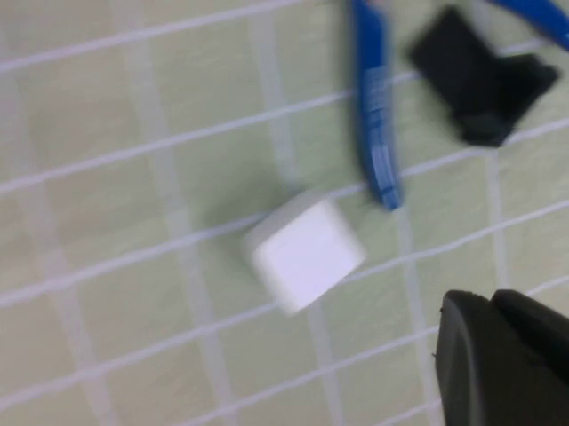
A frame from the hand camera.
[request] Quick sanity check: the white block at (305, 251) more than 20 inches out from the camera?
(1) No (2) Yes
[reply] (1) No
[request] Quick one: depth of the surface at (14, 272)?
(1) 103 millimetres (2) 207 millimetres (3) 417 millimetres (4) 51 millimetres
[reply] (2) 207 millimetres
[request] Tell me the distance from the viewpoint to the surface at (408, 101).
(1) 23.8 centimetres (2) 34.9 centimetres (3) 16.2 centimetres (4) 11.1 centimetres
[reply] (1) 23.8 centimetres
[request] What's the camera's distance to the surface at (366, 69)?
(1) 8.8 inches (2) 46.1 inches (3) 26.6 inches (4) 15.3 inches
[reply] (1) 8.8 inches
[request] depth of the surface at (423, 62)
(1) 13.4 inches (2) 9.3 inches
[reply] (2) 9.3 inches
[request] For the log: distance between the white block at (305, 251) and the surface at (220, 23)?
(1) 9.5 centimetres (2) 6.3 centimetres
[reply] (1) 9.5 centimetres
